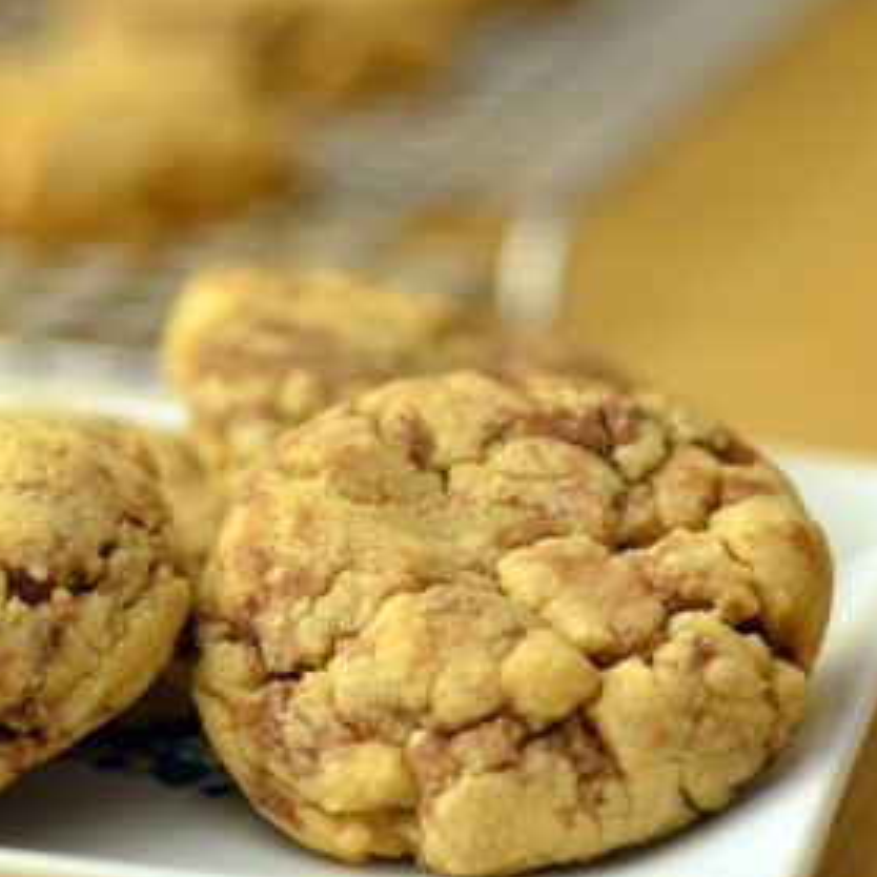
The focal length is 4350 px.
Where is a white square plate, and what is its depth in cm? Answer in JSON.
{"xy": [77, 812], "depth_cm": 46.2}
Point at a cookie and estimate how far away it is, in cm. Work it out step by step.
Position in the image: (509, 619)
Edges: (200, 657), (831, 582)
Span in the image = sqrt((831 - 200)**2 + (657 - 582)**2) = 635 px
True span ~ 6.5 cm
Distance from the camera = focal length * true span / span in the image = 4350 * 6.5 / 635 = 44.5 cm
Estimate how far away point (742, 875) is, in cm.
42.4
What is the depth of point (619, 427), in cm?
47.3
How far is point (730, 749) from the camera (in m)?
0.44
